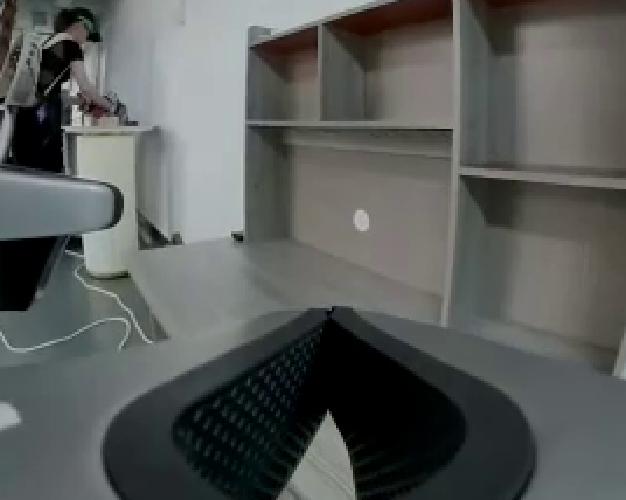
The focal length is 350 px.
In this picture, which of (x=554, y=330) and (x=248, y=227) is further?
(x=248, y=227)

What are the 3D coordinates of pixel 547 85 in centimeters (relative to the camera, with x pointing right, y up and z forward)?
(36.2, 23.1, 42.8)

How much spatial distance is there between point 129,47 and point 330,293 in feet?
9.577

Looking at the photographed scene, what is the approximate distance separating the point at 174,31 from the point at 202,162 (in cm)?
82.4

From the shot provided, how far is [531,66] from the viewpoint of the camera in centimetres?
43.6

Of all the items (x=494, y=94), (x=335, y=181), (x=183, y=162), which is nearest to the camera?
(x=494, y=94)

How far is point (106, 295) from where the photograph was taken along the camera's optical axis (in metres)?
1.539

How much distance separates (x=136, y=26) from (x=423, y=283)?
9.360 ft

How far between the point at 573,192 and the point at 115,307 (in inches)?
63.60

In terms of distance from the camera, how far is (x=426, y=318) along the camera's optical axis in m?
0.616

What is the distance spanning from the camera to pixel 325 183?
34.47 inches

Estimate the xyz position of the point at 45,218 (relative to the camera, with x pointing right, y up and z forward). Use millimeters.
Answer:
(-115, 7, 135)

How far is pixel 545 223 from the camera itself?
498 mm

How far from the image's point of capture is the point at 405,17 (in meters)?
0.535

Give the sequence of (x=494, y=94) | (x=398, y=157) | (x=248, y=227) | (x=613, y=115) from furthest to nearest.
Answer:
(x=248, y=227) > (x=398, y=157) > (x=494, y=94) > (x=613, y=115)

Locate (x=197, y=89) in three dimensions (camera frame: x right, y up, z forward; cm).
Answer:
(-53.5, 69.3, 143.0)

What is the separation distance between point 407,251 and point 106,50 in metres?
4.269

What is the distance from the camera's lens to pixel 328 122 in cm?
64.5

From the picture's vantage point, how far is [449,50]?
21.00 inches

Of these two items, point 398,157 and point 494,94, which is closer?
point 494,94

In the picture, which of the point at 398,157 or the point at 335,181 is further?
the point at 335,181

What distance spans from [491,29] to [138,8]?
2.830m

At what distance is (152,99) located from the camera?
1.988m
